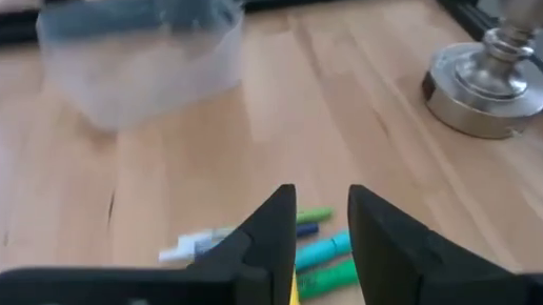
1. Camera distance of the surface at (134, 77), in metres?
0.419 m.
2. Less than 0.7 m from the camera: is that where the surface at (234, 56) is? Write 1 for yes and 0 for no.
1
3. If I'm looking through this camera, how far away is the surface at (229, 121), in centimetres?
Depth: 40.4 cm.
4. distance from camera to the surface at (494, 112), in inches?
It's roughly 13.5 in from the lens.
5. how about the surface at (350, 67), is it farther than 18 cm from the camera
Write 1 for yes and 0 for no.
1
